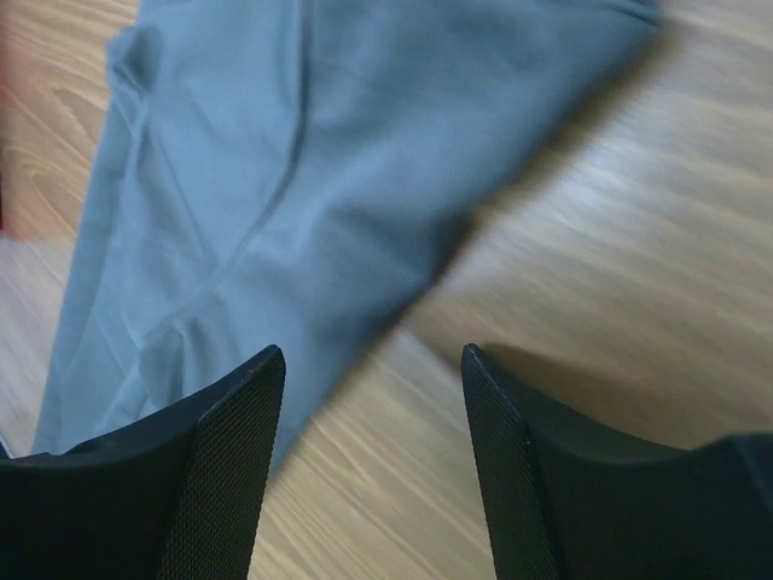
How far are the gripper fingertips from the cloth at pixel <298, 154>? about 74 millimetres
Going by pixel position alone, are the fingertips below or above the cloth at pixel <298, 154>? below
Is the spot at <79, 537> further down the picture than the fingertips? yes
